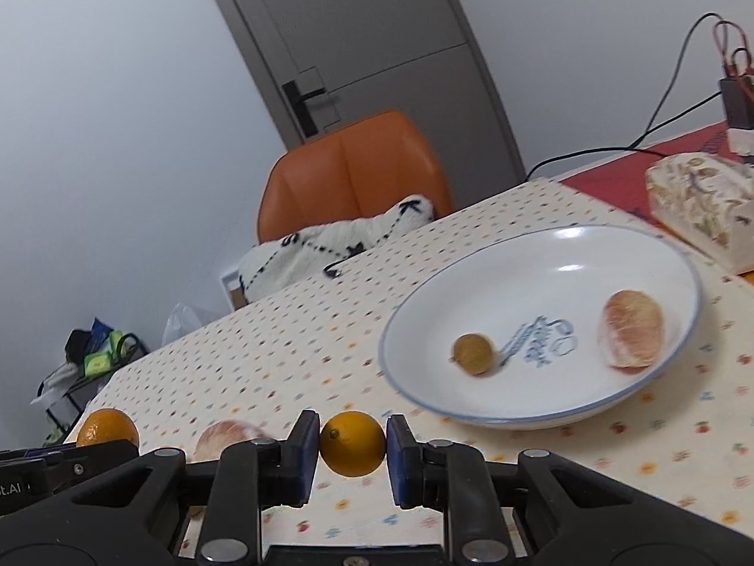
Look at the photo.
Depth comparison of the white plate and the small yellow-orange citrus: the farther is the white plate.
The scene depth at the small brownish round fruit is twenty-seven centimetres.
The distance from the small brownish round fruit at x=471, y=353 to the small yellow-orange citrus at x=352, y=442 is sixteen centimetres.
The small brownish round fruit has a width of three centimetres.
